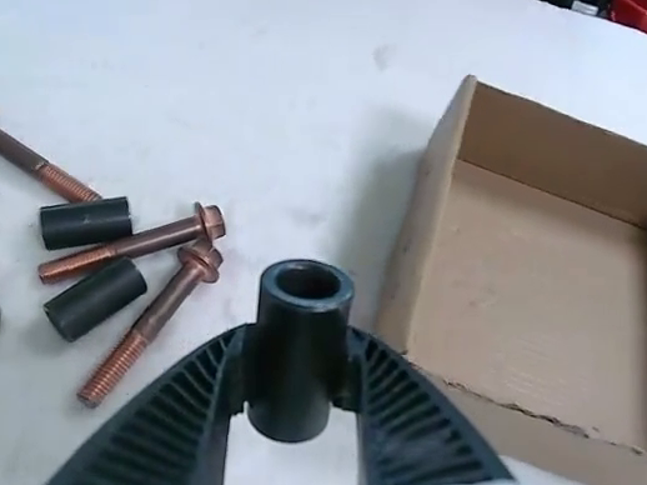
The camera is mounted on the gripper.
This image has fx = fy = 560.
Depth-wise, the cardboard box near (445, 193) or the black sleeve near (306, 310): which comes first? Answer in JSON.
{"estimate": "black sleeve"}
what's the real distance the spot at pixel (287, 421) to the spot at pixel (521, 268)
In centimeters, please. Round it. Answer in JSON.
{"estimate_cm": 18}
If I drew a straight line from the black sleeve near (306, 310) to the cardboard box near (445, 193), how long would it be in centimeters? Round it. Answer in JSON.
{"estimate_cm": 12}
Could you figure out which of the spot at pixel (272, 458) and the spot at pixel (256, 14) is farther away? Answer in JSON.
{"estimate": "spot at pixel (256, 14)"}
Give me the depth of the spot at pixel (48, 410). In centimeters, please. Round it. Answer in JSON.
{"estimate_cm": 19}
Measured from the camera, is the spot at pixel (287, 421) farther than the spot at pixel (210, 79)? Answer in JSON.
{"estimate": false}
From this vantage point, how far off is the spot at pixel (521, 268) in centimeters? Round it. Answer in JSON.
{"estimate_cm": 26}
